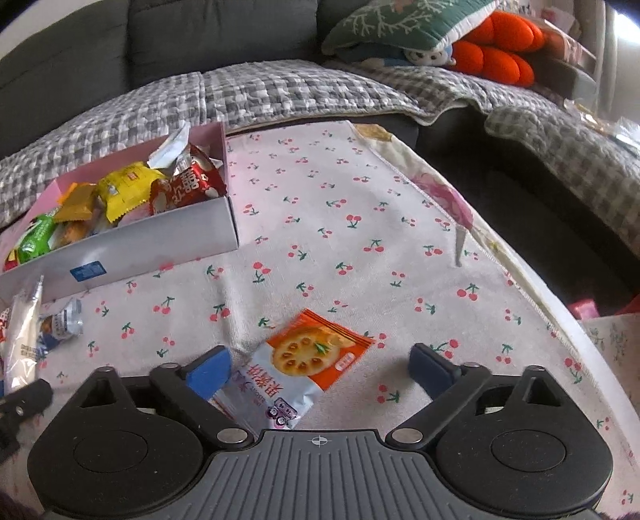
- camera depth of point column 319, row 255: 8.1 in
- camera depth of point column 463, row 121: 17.1 in
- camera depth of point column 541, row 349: 5.7 in
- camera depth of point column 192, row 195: 7.1 in
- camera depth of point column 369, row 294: 7.1 in
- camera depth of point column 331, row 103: 14.7 in
